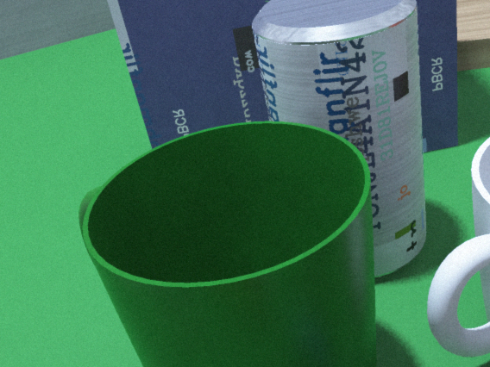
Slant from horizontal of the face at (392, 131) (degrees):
90°
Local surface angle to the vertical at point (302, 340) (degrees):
3°
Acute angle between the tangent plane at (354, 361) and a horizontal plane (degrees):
87°
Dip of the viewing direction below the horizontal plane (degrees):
31°
